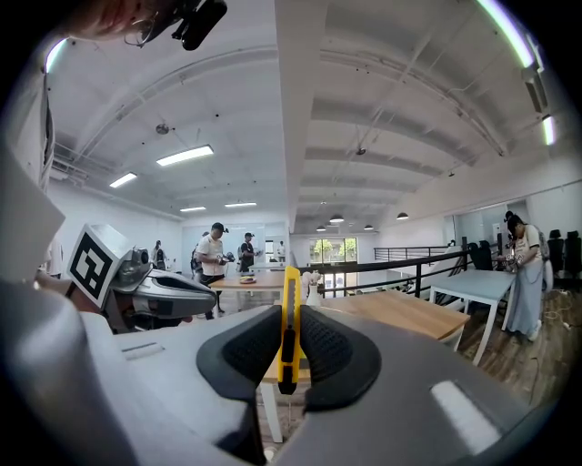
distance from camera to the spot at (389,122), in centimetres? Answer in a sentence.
In camera coordinates, the spot at (389,122) has a depth of 195 cm.
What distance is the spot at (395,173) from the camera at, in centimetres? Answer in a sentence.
In this image, the depth of the spot at (395,173) is roughly 399 cm.
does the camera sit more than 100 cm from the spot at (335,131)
Yes
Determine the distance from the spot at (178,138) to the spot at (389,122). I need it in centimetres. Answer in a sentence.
A string stretched from the spot at (178,138) to the spot at (389,122) would measure 452 cm.
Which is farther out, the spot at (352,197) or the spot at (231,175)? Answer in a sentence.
Comparing how far the spot at (352,197) and the spot at (231,175) are from the camera, the farther is the spot at (352,197).
